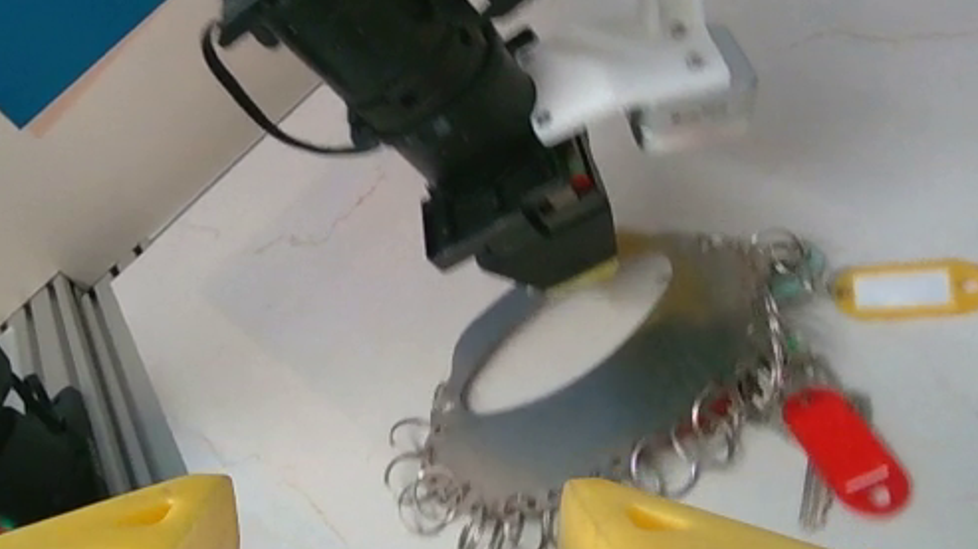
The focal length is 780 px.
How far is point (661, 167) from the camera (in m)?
0.404
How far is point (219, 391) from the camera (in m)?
0.490
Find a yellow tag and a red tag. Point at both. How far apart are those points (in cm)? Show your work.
Yellow tag: at (927, 288), depth ≈ 28.5 cm
Red tag: at (855, 462), depth ≈ 25.5 cm
Difference across the image ≈ 7.1 cm
Depth difference = 28.5 − 25.5 = 3.0 cm
Straight-line distance = √(difference across the image² + depth difference²) = √(7.1² + 3.0²) = 7.7 cm
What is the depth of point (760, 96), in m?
0.399
